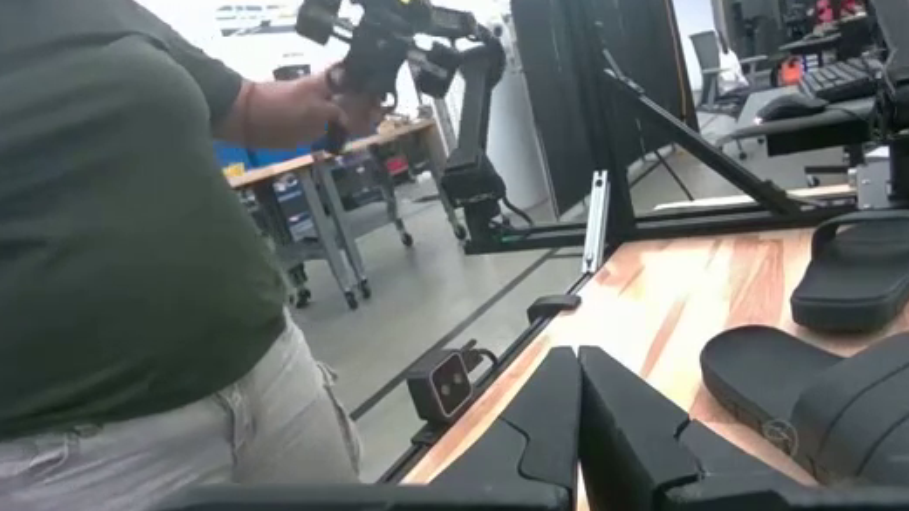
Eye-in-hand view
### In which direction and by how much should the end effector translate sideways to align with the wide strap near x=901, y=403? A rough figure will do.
Right: 18 centimetres.

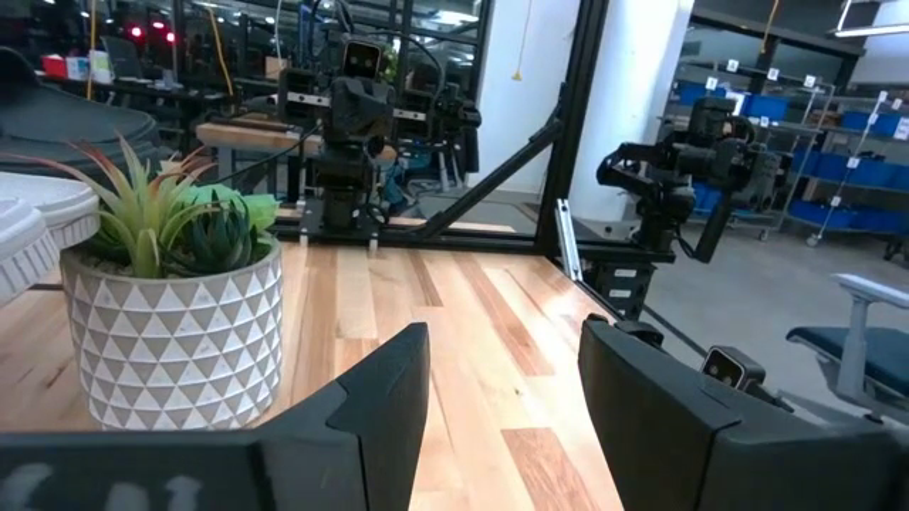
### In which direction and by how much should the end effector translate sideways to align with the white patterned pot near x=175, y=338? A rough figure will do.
Left: 18 centimetres.

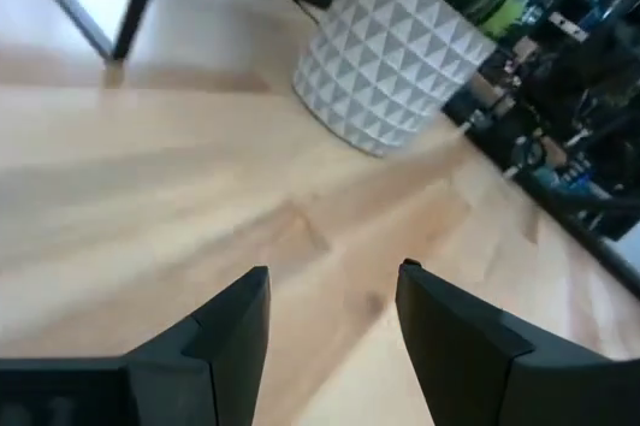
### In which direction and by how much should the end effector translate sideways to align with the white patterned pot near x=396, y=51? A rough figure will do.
Right: 6 centimetres.

